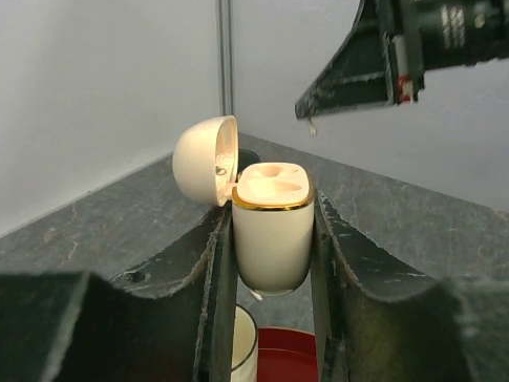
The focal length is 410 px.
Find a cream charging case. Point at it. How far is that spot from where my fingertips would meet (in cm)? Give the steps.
Where the fingertips would meet: at (276, 200), depth ≈ 14.9 cm
Cream charging case: at (271, 196), depth ≈ 11.0 cm
Forward = object depth - fingertip depth = 11.0 - 14.9 = -3.9 cm
Right of the fingertips ≈ -0.1 cm
Down from the fingertips ≈ -0.6 cm
Distance = √(forward² + right² + down²) = √((-3.9)² + (-0.1)² + (-0.6)²) = 3.9 cm
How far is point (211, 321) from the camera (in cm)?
7.5
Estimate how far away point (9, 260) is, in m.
0.590
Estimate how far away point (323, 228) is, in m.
0.109
